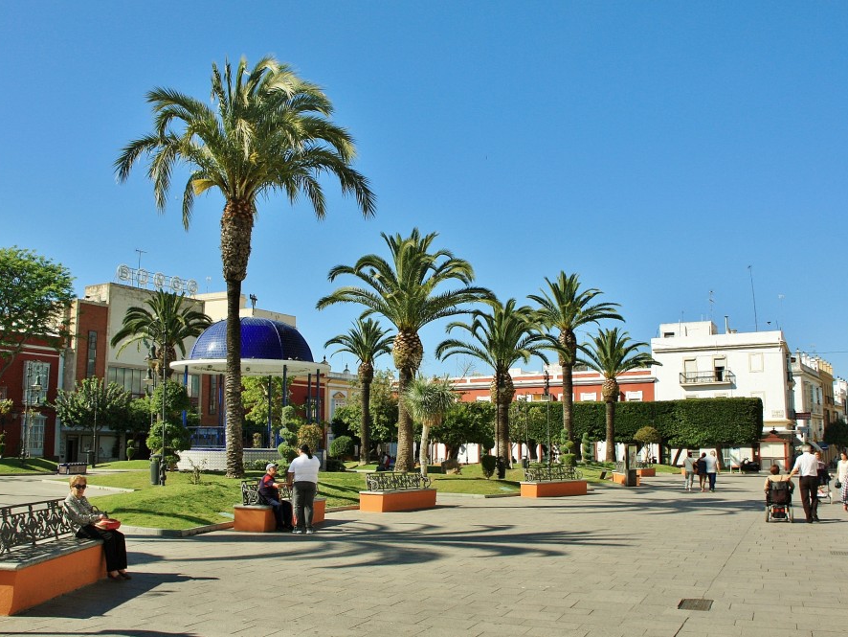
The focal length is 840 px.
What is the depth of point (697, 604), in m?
8.414
